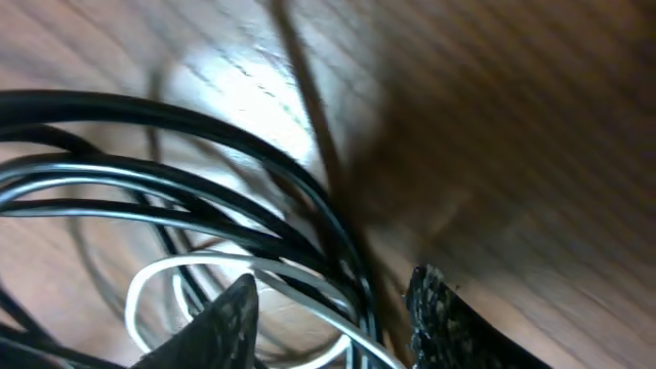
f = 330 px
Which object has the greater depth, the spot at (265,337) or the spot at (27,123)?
the spot at (265,337)
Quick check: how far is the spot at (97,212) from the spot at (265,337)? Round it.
8 centimetres
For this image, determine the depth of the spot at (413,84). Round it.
8 centimetres
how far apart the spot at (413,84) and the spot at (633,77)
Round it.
4 centimetres
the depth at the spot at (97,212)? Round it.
9 centimetres
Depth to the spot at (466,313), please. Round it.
7 centimetres
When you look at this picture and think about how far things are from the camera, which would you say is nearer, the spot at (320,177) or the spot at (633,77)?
the spot at (633,77)
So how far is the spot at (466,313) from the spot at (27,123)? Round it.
13 centimetres
